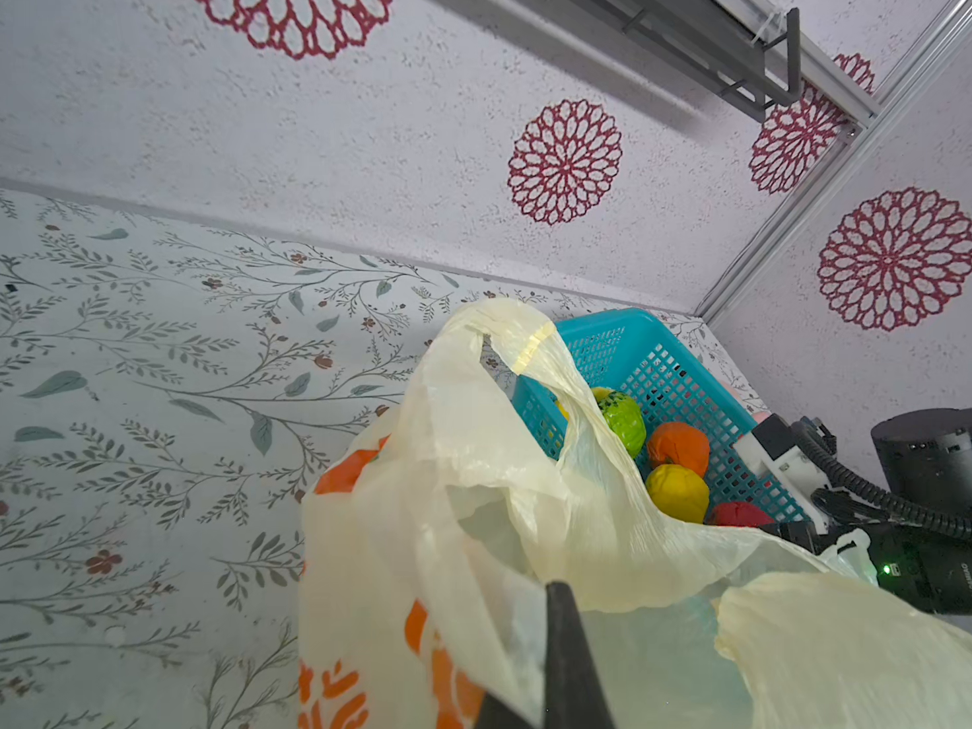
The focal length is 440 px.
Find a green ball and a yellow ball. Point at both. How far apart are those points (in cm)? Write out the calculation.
Green ball: pixel (621, 413), depth ≈ 47.6 cm
Yellow ball: pixel (678, 489), depth ≈ 45.4 cm
Offset in the image plane ≈ 9.1 cm
Depth offset = 47.6 - 45.4 = 2.2 cm
Total distance = sqrt(offset in the image plane^2 + depth offset^2) = sqrt(9.1^2 + 2.2^2) = 9.4 cm
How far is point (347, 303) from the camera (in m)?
0.486
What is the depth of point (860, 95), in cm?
66.5
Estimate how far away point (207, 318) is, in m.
0.396
